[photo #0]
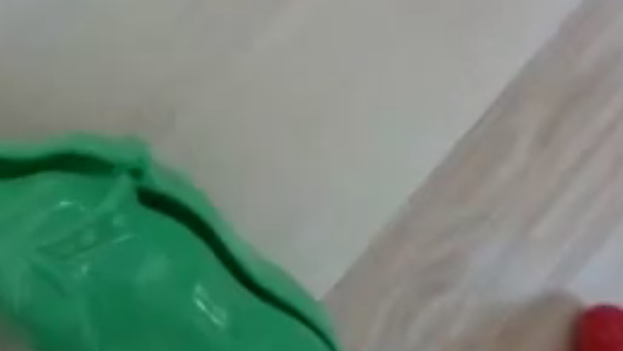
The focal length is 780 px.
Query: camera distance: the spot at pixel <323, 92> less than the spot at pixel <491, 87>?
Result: yes
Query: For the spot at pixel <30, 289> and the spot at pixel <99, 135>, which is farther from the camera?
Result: the spot at pixel <99, 135>
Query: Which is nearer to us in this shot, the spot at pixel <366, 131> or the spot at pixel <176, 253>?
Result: the spot at pixel <176, 253>
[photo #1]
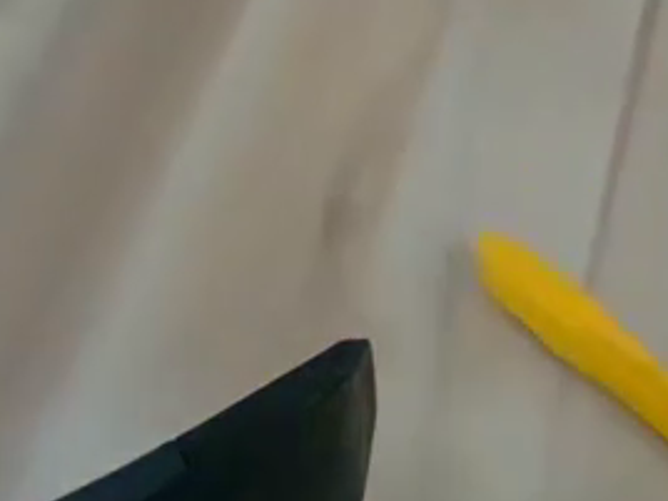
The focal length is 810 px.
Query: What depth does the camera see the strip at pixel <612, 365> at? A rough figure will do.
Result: approx. 15 cm
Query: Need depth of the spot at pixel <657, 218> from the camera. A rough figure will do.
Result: approx. 16 cm
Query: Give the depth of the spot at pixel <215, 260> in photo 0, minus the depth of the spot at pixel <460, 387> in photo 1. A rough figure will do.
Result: -5 cm
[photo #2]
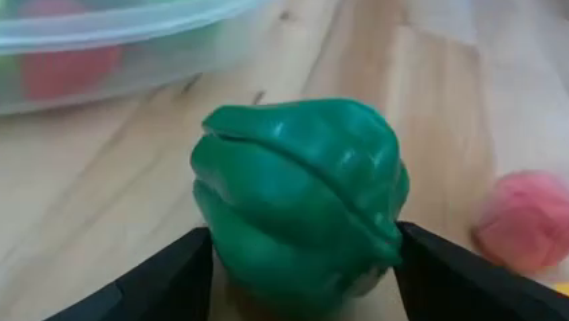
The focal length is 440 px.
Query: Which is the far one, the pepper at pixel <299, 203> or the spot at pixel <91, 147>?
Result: the spot at pixel <91, 147>
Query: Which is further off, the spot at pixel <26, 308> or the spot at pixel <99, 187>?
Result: the spot at pixel <99, 187>
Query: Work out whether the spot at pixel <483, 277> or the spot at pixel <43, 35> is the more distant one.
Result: the spot at pixel <43, 35>
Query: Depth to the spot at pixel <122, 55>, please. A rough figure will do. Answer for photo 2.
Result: approx. 14 cm
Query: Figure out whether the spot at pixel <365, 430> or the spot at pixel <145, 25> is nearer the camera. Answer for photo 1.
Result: the spot at pixel <365, 430>
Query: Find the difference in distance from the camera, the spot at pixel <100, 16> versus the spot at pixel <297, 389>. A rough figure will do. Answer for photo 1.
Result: approx. 10 cm
